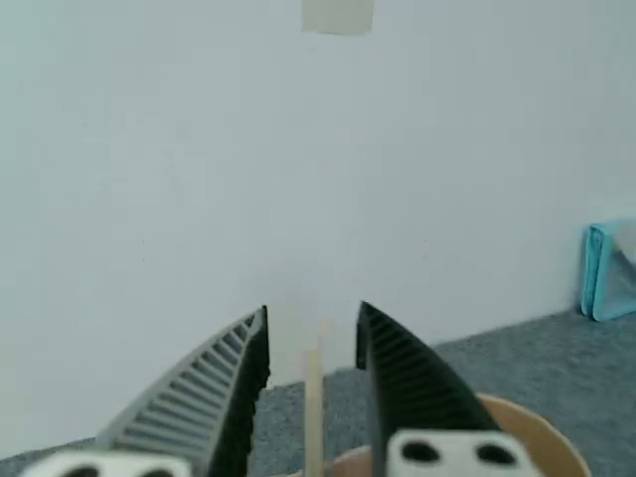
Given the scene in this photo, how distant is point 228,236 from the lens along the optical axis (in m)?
0.365

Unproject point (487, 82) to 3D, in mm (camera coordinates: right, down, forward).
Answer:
(145, -134, 383)

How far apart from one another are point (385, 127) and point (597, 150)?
0.790 ft

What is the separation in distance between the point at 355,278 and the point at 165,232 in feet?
0.577

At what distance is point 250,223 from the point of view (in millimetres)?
367

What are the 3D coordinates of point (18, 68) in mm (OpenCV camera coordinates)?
(-184, -107, 276)

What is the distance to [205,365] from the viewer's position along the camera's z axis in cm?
9.8

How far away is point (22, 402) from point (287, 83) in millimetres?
337

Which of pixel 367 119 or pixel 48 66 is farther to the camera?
pixel 367 119

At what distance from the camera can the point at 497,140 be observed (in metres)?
0.409

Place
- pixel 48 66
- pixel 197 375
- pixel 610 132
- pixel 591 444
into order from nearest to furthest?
1. pixel 197 375
2. pixel 48 66
3. pixel 591 444
4. pixel 610 132

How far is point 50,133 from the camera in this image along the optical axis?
0.974 ft

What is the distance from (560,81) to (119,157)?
14.89 inches

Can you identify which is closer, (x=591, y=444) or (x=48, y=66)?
(x=48, y=66)

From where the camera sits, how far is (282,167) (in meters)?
0.356

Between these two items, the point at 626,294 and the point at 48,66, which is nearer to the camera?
the point at 48,66

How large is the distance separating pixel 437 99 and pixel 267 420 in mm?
313

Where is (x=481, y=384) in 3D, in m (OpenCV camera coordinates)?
(0.147, 0.128, 0.403)

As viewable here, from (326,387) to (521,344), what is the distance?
7.71 inches

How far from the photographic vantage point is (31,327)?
1.140 ft

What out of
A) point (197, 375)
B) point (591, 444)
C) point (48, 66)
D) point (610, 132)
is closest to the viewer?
point (197, 375)

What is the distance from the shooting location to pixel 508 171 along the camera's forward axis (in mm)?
427

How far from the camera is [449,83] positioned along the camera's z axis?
14.64 inches
